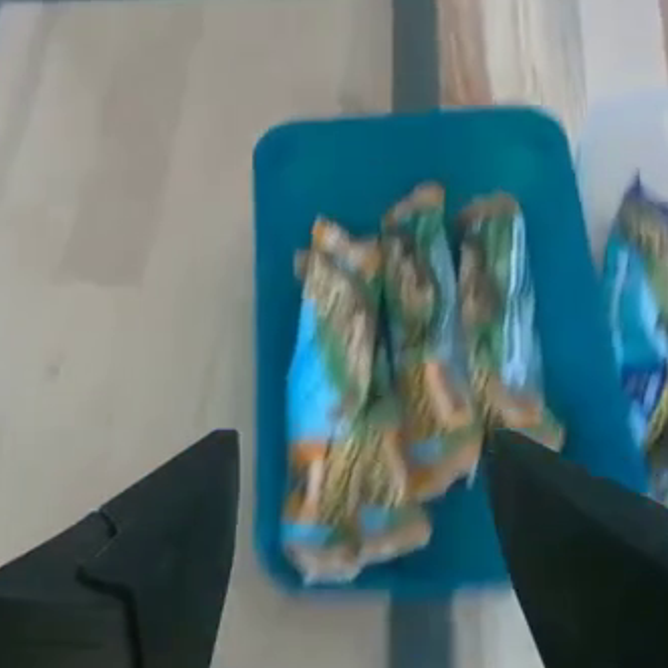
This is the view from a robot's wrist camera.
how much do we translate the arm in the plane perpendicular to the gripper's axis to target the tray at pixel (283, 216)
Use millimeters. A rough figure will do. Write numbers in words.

left: nineteen millimetres, up: seven millimetres

